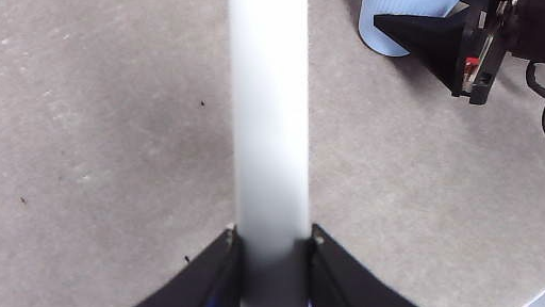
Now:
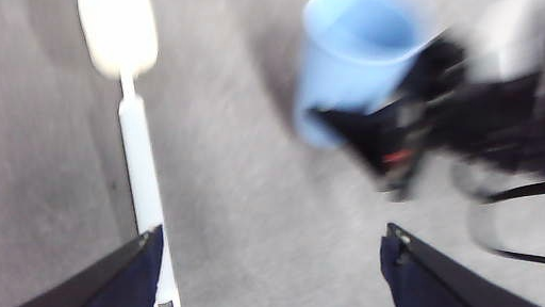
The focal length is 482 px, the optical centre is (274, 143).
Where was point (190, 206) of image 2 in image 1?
hidden
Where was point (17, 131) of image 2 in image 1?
[107, 71]
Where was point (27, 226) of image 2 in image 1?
[136, 152]
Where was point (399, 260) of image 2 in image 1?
on the gripper
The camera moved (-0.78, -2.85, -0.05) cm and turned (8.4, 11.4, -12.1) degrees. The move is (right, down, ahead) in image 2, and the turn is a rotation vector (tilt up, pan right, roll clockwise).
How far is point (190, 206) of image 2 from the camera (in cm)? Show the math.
In image 1: hidden, so can't triangulate
Estimated depth ~ 38.2 cm
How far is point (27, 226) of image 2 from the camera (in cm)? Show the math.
In image 1: (136, 152)
Lens distortion: small
With the camera's turn undone = (136, 152) rotated by (-8.4, -11.4, 12.1) degrees = (17, 184)
Parallax in y = 184 - 226 = -42 px
Pixels from centre = 184 - 143 = 41 px
Depth = (focal length * move down - pixels from centre * move ahead) / parallax = (482 * (-2.85) - 41 * (-0.05)) / (-42) = (-1373.7 - (-2.05)) / (-42) = -1371.65 / (-42) = 32.7 cm
